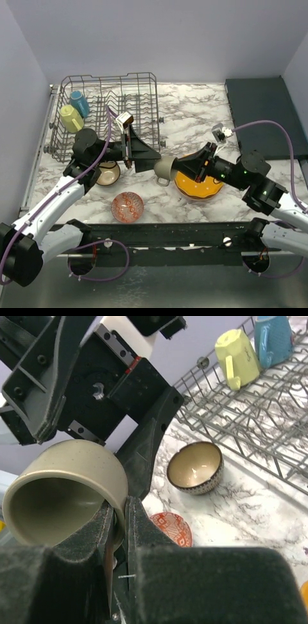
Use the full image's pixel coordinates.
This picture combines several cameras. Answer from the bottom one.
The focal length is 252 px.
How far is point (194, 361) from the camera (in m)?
0.75
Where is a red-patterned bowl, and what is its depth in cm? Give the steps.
Location: (171, 529)
Edge pixels: (159, 513), (193, 542)
Size in pixels = √((193 - 159)² + (542 - 513)²) = 45 px
Real size ≈ 7.8 cm
Distance = focal length · real size / size in pixels = 252 · 7.8 / 45 = 43.7 cm
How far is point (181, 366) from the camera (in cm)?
74.4
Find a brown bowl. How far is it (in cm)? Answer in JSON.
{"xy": [196, 468], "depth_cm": 53.0}
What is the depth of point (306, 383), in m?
0.52
